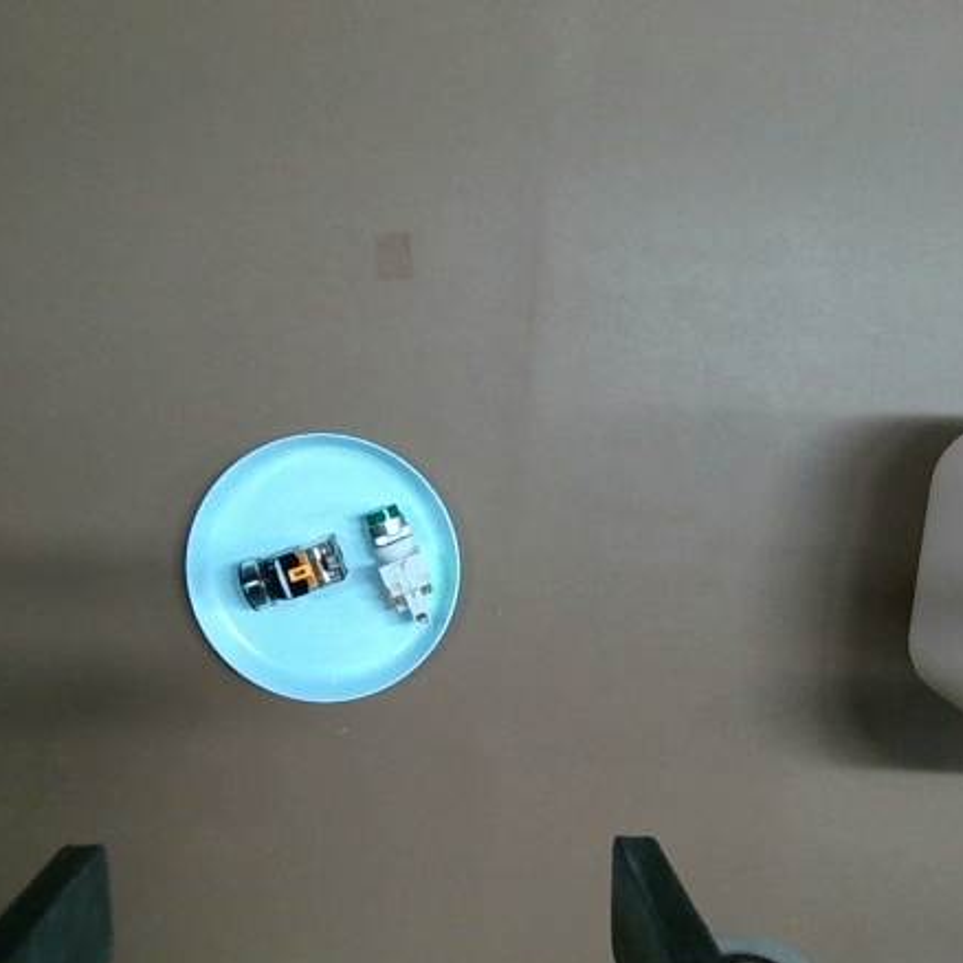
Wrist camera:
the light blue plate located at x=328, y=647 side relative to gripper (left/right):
left
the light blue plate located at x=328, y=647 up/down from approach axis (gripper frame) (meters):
down by 0.053
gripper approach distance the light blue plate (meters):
0.427
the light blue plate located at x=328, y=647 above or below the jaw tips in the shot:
above
